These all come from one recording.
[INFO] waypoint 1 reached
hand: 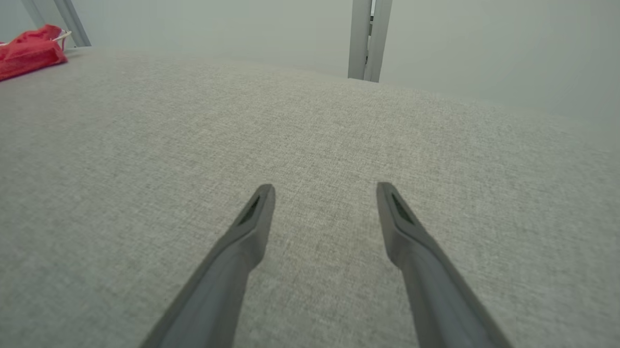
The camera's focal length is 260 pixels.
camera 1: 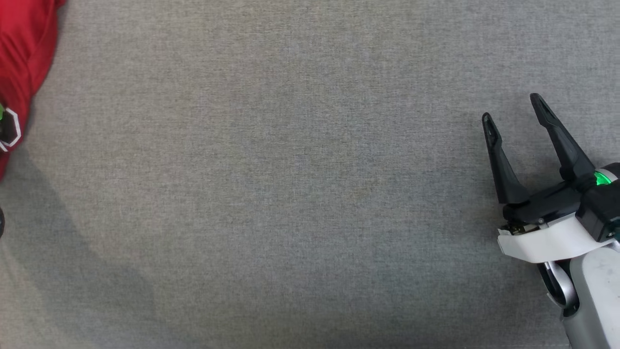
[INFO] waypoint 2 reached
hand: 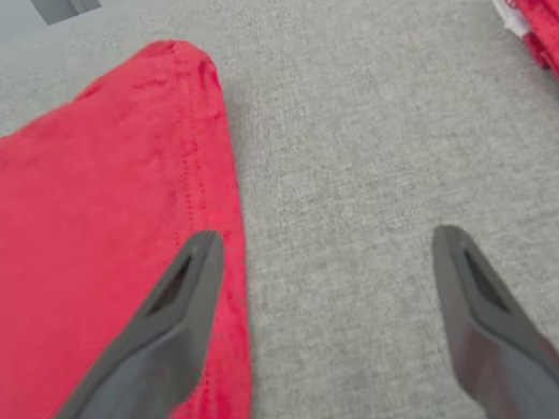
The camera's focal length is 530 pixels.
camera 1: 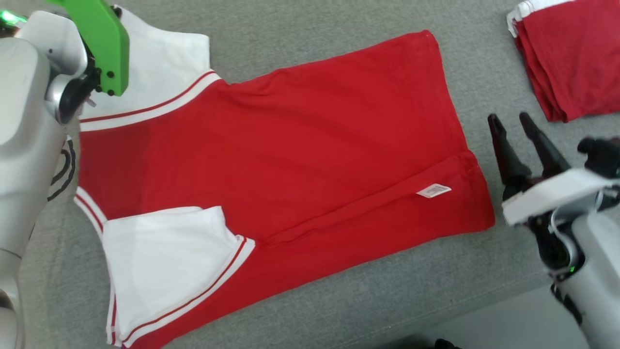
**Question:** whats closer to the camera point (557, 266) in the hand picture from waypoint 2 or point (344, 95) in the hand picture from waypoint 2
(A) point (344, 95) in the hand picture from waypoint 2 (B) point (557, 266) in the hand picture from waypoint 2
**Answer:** (B)

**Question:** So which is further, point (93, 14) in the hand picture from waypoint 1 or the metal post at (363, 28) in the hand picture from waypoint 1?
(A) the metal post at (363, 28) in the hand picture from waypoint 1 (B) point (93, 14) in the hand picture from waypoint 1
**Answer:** (B)

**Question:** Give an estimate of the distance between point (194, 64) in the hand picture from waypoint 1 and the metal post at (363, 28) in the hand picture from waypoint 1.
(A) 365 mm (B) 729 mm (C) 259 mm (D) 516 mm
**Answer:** (A)

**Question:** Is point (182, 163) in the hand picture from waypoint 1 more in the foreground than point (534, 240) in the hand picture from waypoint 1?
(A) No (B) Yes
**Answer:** (A)

